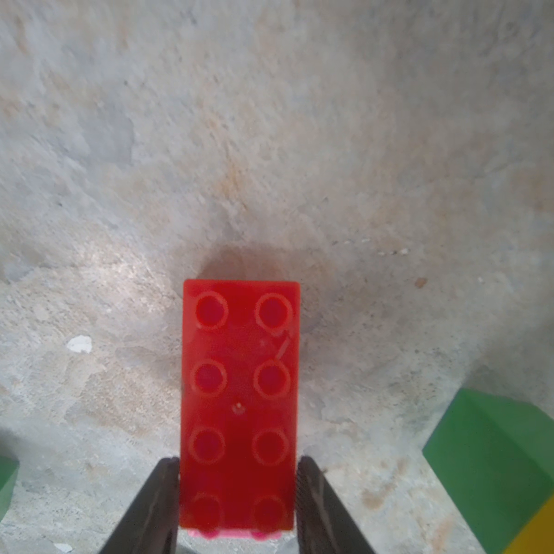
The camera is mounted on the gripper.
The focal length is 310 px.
From the wrist cam's viewpoint, getting the tool on the long red lego brick @ (238,383) means going up.
Measured from the camera, the long red lego brick @ (238,383) is 0.08 m away.
